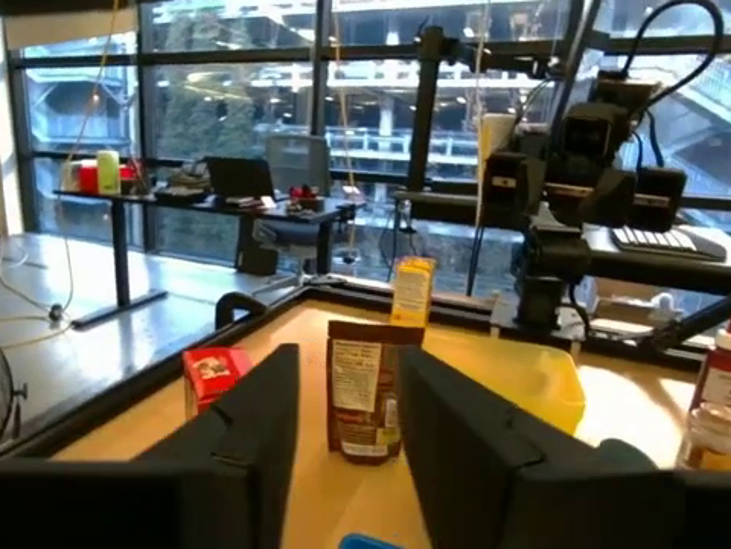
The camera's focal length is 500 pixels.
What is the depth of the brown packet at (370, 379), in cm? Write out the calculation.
Real size: about 12.2 cm
Opposite edges: (363, 462), (376, 325)
Apparent size = sqrt((376 - 363)^2 + (462 - 325)^2) = 138 px
Distance from the camera = focal length * real size / apparent size = 500 * 12.2 / 138 = 44.2 cm
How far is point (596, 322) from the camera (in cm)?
76.1
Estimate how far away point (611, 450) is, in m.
0.364
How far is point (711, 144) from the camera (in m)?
2.634
